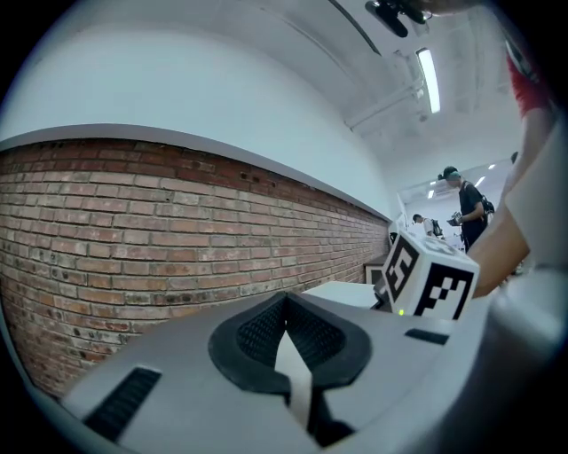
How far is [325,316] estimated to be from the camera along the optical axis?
70mm

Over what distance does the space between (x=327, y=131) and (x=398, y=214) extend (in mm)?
2788

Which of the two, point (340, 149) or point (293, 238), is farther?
point (340, 149)

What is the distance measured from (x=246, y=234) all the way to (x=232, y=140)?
46.5 centimetres

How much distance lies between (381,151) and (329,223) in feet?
10.794

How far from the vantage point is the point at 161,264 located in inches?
16.17

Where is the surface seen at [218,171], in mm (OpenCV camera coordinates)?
(-336, -284, 621)

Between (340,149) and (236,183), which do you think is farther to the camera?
(340,149)

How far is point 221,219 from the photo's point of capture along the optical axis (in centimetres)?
59.8

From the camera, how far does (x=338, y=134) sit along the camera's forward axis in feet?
4.673

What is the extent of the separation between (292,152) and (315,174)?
22.5cm

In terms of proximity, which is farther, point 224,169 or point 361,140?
point 361,140

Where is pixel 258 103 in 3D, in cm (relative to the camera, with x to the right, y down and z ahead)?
(-16.9, -81.9, 69.4)

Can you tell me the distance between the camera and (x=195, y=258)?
500 mm

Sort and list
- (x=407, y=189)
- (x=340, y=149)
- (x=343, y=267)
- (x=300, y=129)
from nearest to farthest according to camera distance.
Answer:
1. (x=300, y=129)
2. (x=343, y=267)
3. (x=340, y=149)
4. (x=407, y=189)

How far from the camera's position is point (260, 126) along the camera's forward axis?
66.9cm

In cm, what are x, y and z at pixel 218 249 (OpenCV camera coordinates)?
(-29.6, 10.4, 56.7)

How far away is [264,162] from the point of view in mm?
693

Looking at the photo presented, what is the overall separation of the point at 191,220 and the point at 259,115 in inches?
28.42

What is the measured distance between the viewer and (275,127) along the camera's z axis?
74.5cm

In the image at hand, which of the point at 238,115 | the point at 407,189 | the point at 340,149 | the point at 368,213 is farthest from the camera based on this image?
the point at 407,189

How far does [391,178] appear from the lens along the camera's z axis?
283.1 cm

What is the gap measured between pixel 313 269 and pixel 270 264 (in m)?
0.370
